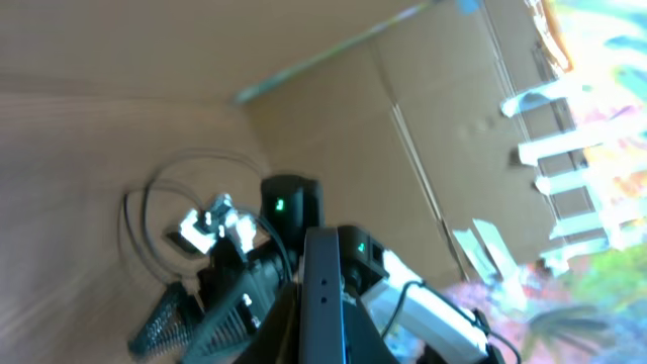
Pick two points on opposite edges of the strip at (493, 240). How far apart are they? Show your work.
Actual span ≈ 19.8 cm
Edges: (482, 220), (512, 276)
Span in the image = √((512 − 482)² + (276 − 220)²) = 64 px
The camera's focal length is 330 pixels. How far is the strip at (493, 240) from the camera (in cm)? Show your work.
Depth = focal length × actual span / span in the image = 330 × 19.8 / 64 = 102.1 cm
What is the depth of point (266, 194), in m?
0.362
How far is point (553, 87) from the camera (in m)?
0.872
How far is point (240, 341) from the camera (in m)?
0.277
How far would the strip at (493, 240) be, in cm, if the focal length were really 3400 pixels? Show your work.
Depth = focal length × actual span / span in the image = 3400 × 19.8 / 64 = 1051.9 cm
